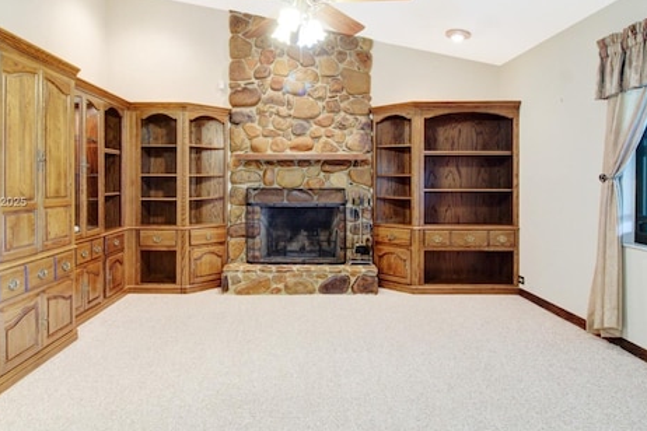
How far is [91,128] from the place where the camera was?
3.99 m

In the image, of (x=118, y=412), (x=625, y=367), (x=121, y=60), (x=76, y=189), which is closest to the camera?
(x=118, y=412)

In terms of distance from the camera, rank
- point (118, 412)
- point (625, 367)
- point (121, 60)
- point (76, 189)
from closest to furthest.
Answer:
point (118, 412) → point (625, 367) → point (76, 189) → point (121, 60)

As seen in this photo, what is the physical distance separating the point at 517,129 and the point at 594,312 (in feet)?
7.58

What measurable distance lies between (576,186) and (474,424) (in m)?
2.68

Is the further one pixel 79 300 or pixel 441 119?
pixel 441 119

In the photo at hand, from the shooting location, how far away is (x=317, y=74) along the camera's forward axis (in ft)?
17.4

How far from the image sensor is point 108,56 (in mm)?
4933

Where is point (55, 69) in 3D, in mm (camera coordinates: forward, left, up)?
(2927, 1978, 1078)

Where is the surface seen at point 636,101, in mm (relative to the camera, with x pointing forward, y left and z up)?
(3290, -2332, 861)

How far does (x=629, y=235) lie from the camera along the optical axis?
3.53m

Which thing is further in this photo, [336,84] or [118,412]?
[336,84]

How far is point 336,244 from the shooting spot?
533 cm

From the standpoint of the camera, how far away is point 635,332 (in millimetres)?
3390

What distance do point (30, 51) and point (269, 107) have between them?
2.92 m

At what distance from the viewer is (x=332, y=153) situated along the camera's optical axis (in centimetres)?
522

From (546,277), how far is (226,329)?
331cm

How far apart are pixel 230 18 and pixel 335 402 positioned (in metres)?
4.56

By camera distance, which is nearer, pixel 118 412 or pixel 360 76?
pixel 118 412

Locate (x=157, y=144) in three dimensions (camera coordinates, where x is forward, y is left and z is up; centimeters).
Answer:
(483, 198, 84)

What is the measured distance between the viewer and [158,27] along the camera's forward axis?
16.3 feet

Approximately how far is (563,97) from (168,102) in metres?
4.17

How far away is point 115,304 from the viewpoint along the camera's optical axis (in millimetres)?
4409
